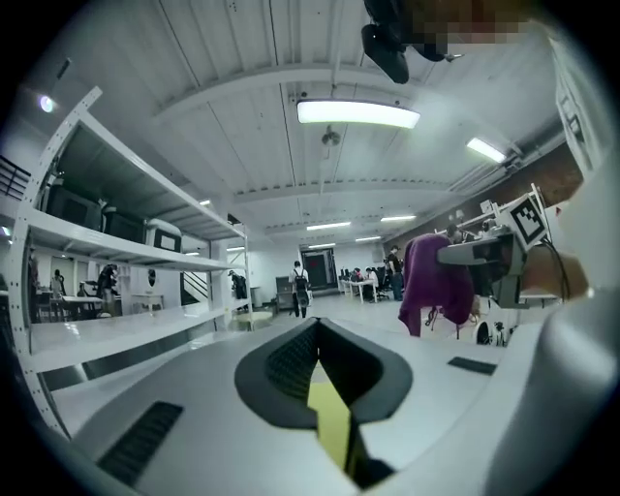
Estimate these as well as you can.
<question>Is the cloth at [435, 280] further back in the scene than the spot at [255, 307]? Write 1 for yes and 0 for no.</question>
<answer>0</answer>
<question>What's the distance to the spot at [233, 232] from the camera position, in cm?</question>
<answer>Approx. 168 cm.</answer>
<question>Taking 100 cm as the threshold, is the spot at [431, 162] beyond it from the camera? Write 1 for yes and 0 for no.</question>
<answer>1</answer>
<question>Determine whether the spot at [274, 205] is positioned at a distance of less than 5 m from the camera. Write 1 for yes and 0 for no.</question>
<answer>1</answer>
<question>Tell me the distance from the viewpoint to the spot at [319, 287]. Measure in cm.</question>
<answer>Approx. 599 cm.</answer>
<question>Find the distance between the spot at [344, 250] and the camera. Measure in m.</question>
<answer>Approx. 5.86 m.</answer>
